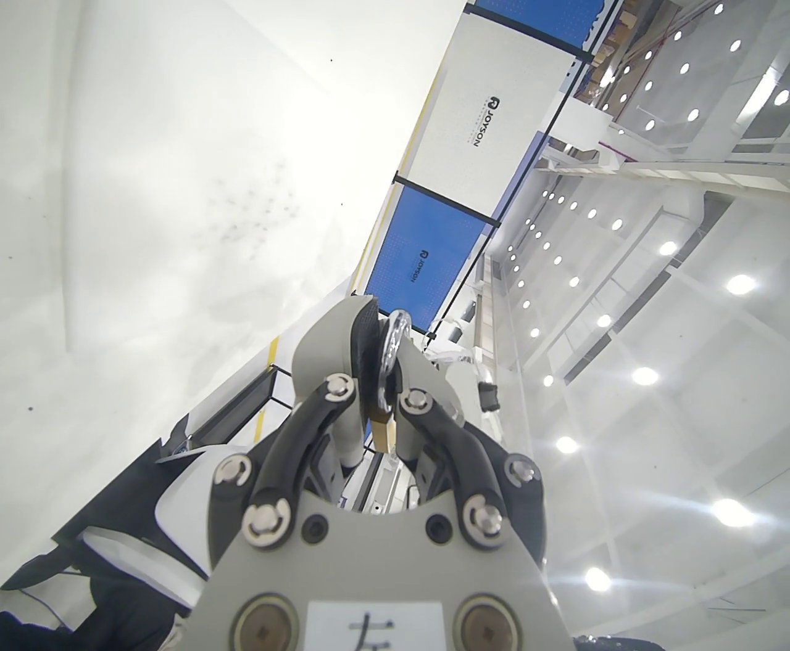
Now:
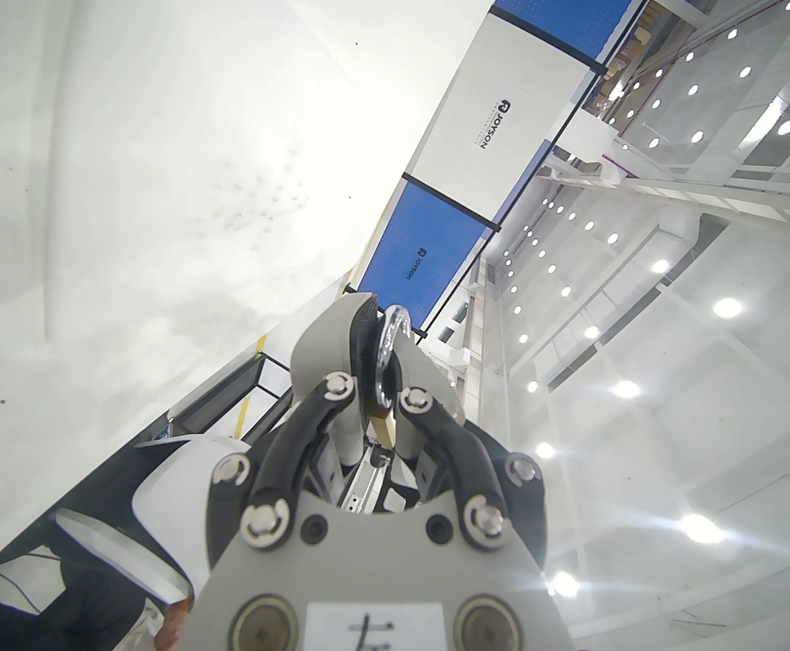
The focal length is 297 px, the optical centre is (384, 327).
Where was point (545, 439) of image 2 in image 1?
[566, 433]
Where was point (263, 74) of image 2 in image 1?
[244, 97]
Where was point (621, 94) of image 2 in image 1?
[612, 79]
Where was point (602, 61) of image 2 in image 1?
[588, 49]
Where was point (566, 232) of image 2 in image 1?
[569, 222]
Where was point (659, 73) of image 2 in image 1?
[648, 55]
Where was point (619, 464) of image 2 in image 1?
[644, 453]
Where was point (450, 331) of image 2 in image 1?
[460, 331]
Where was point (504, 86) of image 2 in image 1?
[492, 83]
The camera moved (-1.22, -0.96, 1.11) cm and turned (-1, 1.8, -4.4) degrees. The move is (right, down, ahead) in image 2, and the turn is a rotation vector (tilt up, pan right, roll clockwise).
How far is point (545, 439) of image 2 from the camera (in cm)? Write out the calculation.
Same point in image 1: (566, 433)
Lens distortion: small
Corrected for the turn = (566, 433) rotated by (1, -1.8, 4.4) degrees = (544, 438)
Shift in x = 544 - 545 = -1 px, too small to triangulate
Depth by eye ~ 832.2 cm
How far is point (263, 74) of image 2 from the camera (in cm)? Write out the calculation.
Same point in image 1: (244, 97)
Lens distortion: too large to triangulate
Depth by eye ~ 16.3 cm
